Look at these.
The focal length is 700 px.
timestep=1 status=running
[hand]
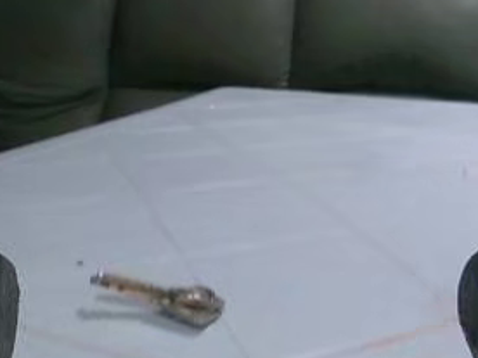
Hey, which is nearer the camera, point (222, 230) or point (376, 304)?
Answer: point (376, 304)
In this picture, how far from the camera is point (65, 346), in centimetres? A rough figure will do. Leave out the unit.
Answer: 26
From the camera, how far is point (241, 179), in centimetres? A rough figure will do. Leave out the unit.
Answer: 52
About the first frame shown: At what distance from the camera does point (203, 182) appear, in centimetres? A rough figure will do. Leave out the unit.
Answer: 51
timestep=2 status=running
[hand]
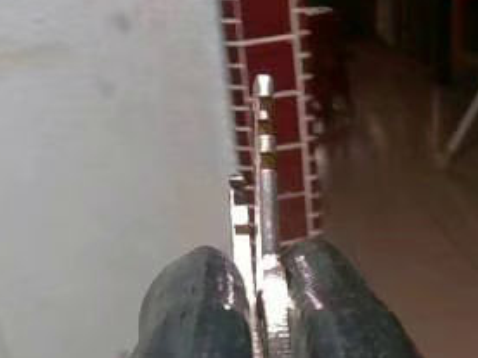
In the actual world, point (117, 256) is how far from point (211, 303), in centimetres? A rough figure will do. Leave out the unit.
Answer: 67
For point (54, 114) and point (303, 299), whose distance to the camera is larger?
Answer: point (54, 114)
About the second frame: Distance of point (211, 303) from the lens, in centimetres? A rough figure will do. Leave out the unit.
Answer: 8
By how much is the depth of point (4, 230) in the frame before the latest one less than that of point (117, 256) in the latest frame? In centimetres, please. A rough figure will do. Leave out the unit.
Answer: 34
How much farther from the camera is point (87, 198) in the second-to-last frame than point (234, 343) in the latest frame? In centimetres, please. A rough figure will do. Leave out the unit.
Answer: 39
